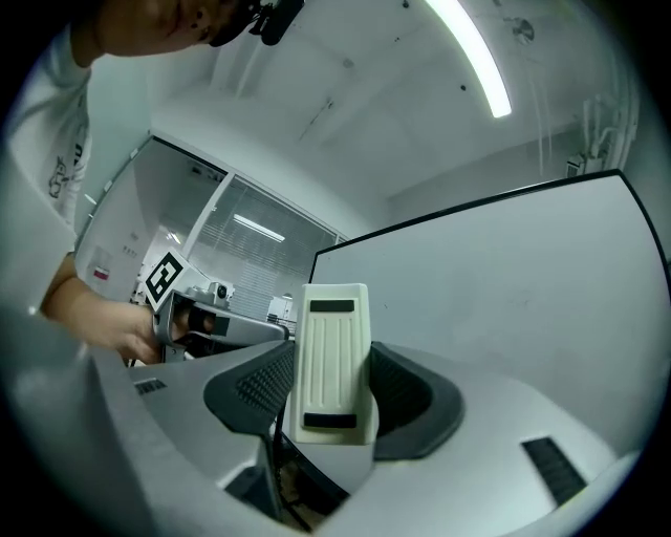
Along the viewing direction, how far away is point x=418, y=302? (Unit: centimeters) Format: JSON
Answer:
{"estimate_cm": 36.9}
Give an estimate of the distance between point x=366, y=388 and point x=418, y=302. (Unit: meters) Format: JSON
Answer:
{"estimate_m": 0.344}
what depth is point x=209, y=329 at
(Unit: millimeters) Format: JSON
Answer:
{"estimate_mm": 133}
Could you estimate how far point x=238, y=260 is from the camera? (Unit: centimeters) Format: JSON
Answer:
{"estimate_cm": 117.1}
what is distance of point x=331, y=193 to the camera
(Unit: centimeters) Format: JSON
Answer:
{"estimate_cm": 195.8}
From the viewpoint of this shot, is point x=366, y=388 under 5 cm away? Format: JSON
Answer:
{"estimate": false}
